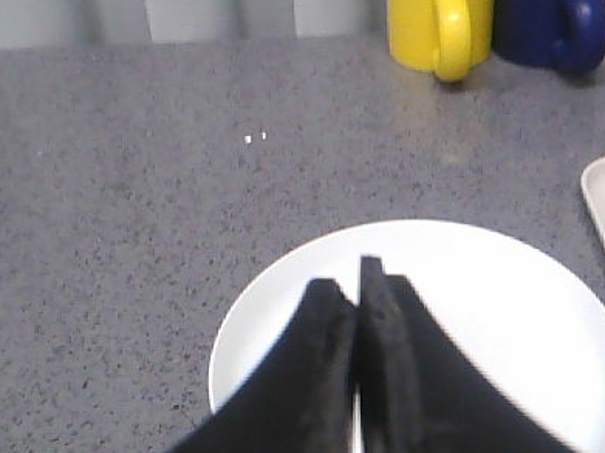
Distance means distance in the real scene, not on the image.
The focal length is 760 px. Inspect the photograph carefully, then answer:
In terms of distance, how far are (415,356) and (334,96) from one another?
1.682ft

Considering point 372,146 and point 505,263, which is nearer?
point 505,263

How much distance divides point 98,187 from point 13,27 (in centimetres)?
28.7

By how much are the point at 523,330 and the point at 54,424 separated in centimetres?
22.5

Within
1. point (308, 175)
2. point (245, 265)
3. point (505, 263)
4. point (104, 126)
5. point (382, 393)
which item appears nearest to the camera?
point (382, 393)

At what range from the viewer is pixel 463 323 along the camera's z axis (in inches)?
15.27

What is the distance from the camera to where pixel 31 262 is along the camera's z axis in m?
0.47

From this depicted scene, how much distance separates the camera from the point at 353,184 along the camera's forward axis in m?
0.49

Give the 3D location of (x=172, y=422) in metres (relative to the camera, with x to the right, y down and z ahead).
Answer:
(-0.058, 0.088, 0.361)

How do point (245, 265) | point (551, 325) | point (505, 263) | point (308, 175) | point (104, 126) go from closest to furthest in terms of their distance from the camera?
1. point (551, 325)
2. point (505, 263)
3. point (245, 265)
4. point (308, 175)
5. point (104, 126)

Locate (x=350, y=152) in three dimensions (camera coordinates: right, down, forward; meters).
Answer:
(0.033, -0.052, 0.525)

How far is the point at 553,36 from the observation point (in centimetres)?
57.1

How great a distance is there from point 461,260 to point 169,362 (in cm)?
16.1

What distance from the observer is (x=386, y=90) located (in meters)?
0.59

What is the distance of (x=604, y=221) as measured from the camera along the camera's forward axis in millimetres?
419

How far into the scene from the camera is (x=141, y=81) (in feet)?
2.13

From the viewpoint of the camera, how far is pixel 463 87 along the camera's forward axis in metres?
0.58

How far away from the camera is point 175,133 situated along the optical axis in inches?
22.47

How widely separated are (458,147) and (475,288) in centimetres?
14.3

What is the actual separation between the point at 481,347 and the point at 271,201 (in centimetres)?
17.3

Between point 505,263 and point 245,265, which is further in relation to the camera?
point 245,265

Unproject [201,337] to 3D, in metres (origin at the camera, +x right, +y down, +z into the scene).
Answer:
(-0.051, 0.056, 0.402)

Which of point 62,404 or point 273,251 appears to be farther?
point 273,251
